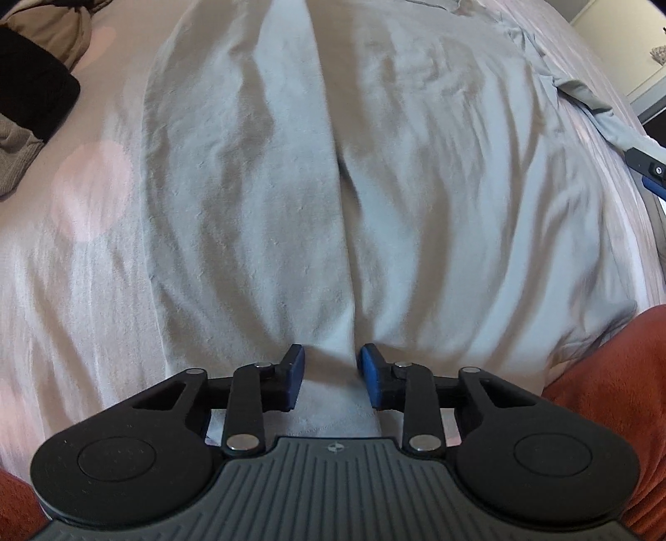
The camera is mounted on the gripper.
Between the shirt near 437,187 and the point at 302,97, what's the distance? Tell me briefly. Close to 110 millimetres.
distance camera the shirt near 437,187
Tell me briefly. Depth: 196 millimetres.
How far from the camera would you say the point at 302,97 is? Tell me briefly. Roughly 181 millimetres from the viewpoint.
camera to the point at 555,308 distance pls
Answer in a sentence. It's about 198 millimetres away.
